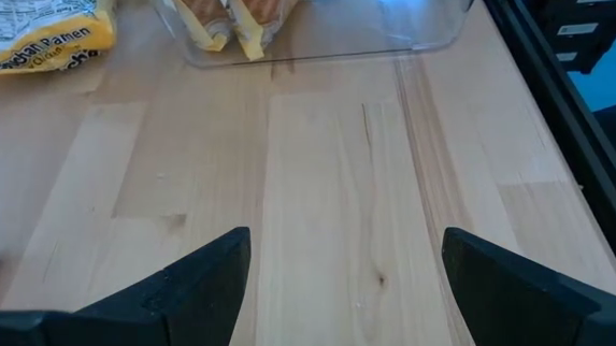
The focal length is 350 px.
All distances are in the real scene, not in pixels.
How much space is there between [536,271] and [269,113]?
205mm

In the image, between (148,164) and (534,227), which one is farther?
(148,164)

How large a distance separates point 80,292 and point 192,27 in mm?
191

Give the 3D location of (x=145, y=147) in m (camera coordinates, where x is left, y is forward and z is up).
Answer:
(0.113, 0.243, 0.017)

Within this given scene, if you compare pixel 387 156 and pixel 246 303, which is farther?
pixel 387 156

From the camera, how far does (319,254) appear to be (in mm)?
191

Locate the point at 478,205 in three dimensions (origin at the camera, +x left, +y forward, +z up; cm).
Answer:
(-9.9, 20.0, -1.9)

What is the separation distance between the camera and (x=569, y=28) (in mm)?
440

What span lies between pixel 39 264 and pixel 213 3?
21.0 centimetres

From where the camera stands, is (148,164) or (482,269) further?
(148,164)

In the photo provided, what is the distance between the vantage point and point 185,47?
295 mm

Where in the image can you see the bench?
(331, 187)

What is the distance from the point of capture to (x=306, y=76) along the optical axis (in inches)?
10.64

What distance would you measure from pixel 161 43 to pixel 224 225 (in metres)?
0.19

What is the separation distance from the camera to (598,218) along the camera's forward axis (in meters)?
0.20

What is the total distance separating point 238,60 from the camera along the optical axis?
11.24 inches

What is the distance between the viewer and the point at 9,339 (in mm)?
36

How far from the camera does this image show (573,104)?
23.0 centimetres
